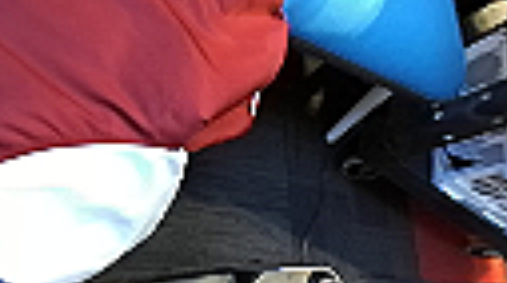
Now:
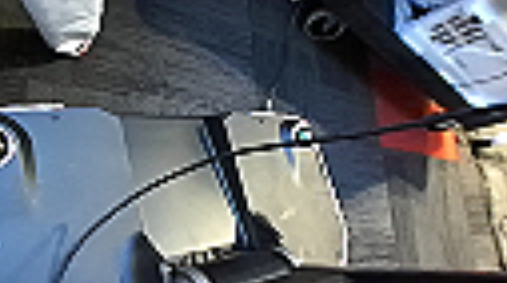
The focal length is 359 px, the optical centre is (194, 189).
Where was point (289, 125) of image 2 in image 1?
[317, 277]
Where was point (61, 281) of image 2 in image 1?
out of view
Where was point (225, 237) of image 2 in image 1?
out of view
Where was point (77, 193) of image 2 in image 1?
out of view
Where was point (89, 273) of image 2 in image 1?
out of view
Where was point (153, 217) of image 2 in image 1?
out of view
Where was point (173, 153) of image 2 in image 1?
out of view
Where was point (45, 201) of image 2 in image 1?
out of view
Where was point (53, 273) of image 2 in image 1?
out of view
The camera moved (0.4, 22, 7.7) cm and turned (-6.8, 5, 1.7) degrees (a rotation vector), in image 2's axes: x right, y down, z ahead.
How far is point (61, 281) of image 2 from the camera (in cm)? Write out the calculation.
Same point in image 1: out of view, so can't triangulate
Depth by eye ~ 41.6 cm
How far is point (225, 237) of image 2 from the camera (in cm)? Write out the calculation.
Same point in image 1: out of view, so can't triangulate
Depth by eye ~ 58.6 cm
